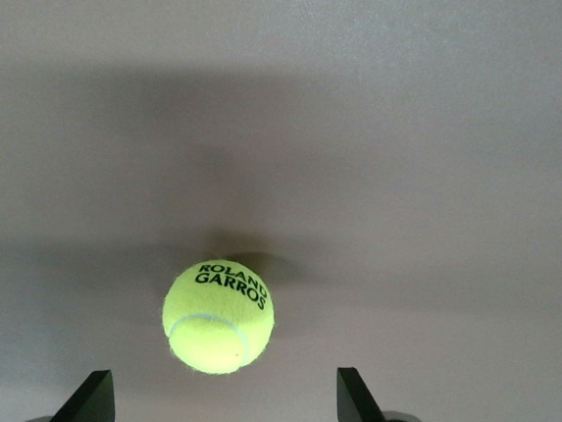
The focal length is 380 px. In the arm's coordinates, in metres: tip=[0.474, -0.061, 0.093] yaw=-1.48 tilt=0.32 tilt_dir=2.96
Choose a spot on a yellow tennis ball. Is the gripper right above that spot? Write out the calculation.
Yellow tennis ball: pixel (219, 309)
Spot straight below the gripper: (236, 315)
Offset right in the picture ≈ -0.010 m
Offset up in the picture ≈ 0.003 m
Picture right, in the arm's axes = (cos(yaw), sin(yaw)) = (cos(-1.48), sin(-1.48)) = (0.091, -0.996)
Picture up, in the arm's axes = (-sin(yaw), cos(yaw)) = (0.996, 0.091)
Move = offset right * picture right + offset up * picture up = -0.010 * (0.091, -0.996) + 0.003 * (0.996, 0.091) = (0.002, 0.010) m
New position = tip + move = (0.474, -0.061) + (0.002, 0.010) = (0.476, -0.051) m
Distance to move = sqrt(0.002^2 + 0.010^2) = 0.010 m
Lined up (within 0.02 m)? 0.010 < 0.02, so yes
